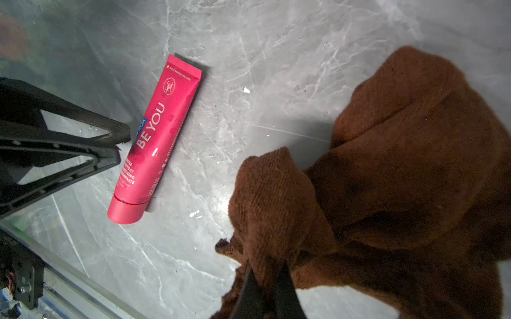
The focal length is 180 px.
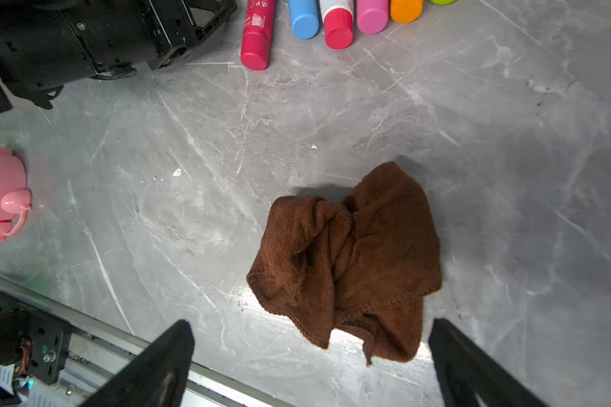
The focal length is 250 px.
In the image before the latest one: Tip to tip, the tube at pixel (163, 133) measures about 15 cm.
